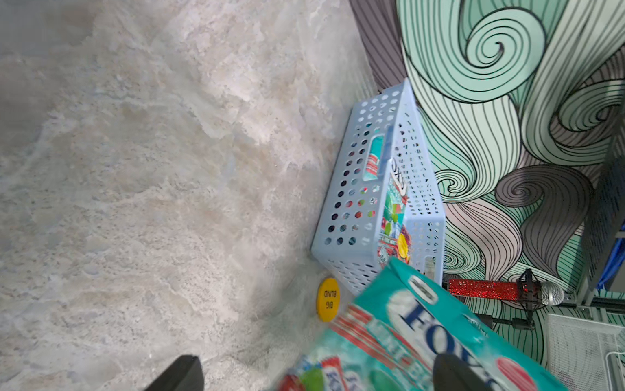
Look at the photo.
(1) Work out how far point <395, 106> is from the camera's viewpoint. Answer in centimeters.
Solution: About 37 cm.
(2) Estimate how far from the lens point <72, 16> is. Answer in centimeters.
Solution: It's about 15 cm away.
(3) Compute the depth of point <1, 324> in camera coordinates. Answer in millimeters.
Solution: 119 mm.
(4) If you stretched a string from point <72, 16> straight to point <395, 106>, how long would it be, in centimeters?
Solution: They're about 33 cm apart.
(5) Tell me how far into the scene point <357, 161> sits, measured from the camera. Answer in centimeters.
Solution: Depth: 35 cm.
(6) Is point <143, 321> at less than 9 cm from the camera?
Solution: No.
